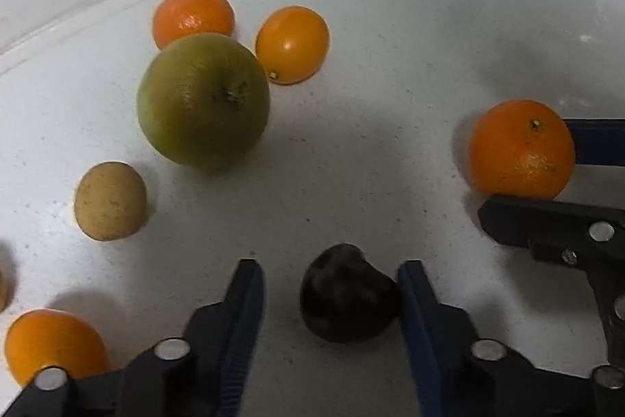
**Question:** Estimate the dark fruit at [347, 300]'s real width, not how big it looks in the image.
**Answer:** 2.7 cm

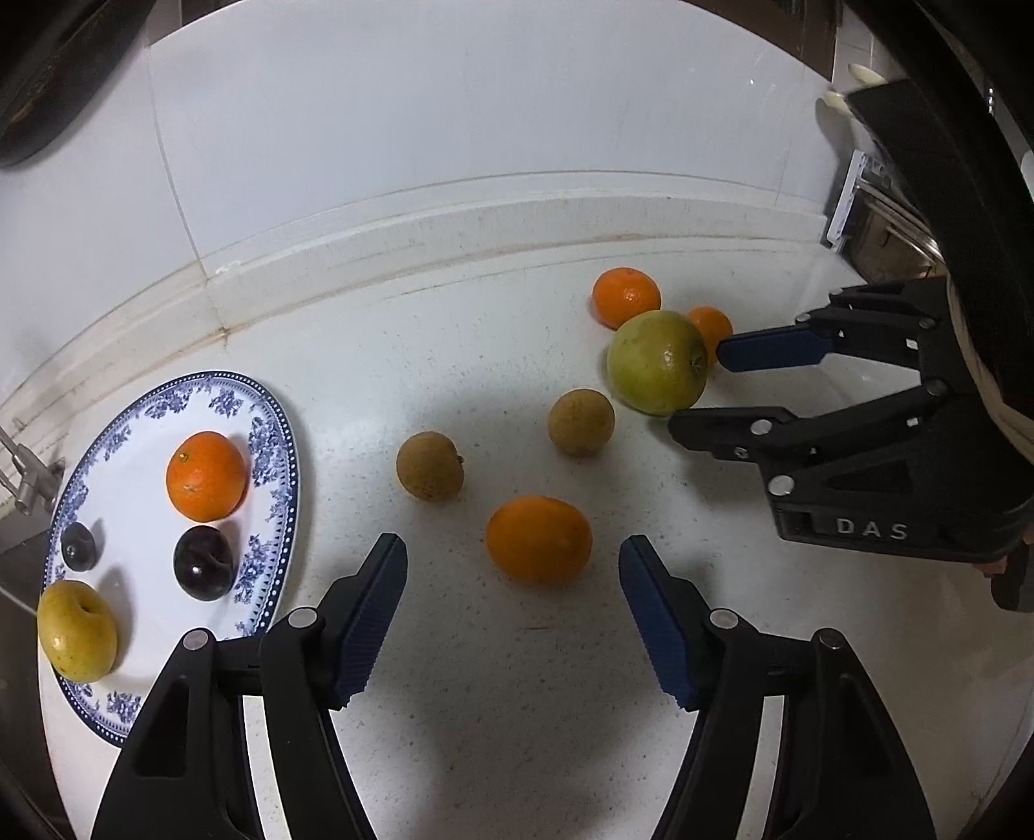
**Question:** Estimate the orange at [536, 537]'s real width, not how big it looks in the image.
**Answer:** 3.5 cm

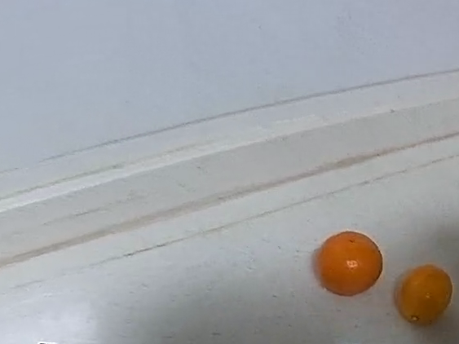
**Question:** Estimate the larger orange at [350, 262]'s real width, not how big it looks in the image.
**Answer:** 4.1 cm

